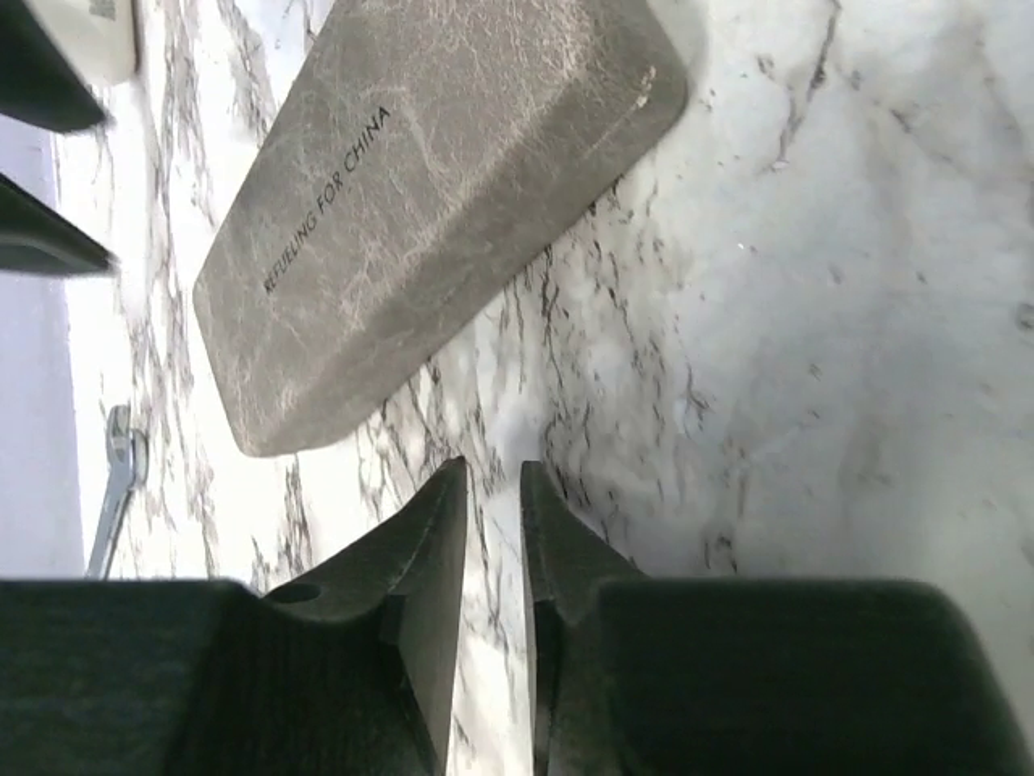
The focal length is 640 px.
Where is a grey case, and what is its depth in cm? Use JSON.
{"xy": [446, 133], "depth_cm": 12.0}
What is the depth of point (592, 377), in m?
0.143
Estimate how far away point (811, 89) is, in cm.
10.7
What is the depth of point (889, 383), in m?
0.103
